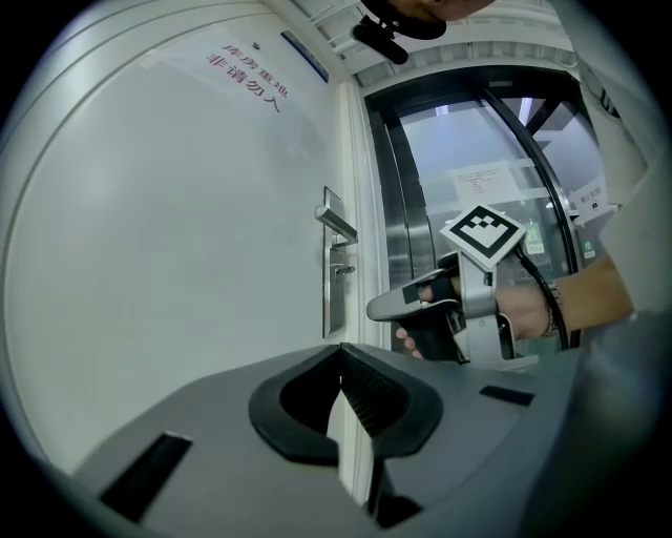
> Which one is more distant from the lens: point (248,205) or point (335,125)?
point (335,125)
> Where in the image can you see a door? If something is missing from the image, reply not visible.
(190,243)
